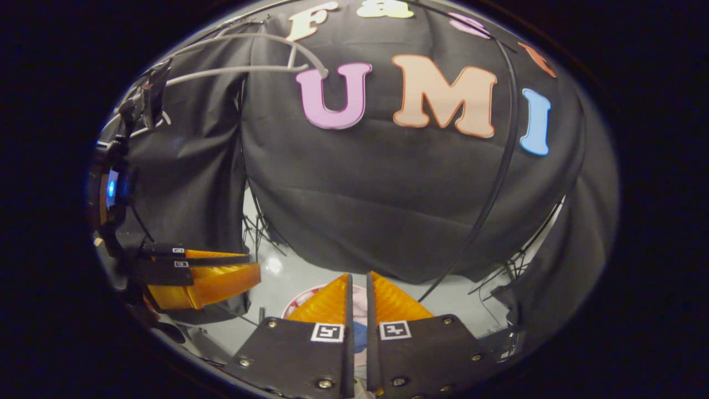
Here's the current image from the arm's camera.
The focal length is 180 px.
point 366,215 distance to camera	28 inches.
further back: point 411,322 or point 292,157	Point 292,157.
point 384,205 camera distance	26 inches.
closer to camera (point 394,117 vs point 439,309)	Point 394,117.
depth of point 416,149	21 inches.
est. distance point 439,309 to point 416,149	46 inches.
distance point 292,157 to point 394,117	17 inches.
